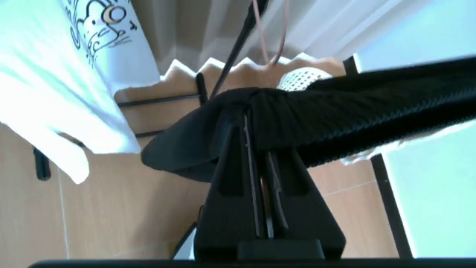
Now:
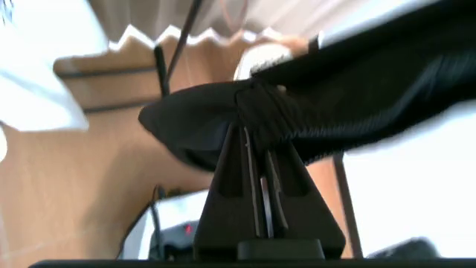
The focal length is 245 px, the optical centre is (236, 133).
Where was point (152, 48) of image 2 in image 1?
[193, 77]
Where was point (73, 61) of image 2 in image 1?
[127, 92]
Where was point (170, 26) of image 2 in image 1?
[210, 58]
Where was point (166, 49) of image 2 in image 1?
[208, 78]
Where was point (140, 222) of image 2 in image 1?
[186, 242]
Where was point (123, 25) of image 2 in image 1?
[170, 60]
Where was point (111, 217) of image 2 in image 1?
[159, 236]
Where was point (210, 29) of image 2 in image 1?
[246, 57]
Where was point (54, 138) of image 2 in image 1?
[110, 162]
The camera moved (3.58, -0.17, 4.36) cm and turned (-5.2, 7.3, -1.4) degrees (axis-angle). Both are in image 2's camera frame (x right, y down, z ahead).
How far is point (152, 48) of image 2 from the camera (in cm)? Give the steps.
In image 1: (193, 77)
Lens distortion: small
Without the rotation = (193, 77) rotated by (5.2, -7.3, 1.4) degrees = (160, 49)
Shift in x = 160 − 152 = 8 px, too small to triangulate
Depth by eye ≈ 121.0 cm
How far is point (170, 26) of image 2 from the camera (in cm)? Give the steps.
In image 1: (210, 58)
Lens distortion: small
Without the rotation = (210, 58) rotated by (5.2, -7.3, 1.4) degrees = (179, 30)
Shift in x = 179 − 170 = 9 px, too small to triangulate
Depth by eye ≈ 117.8 cm
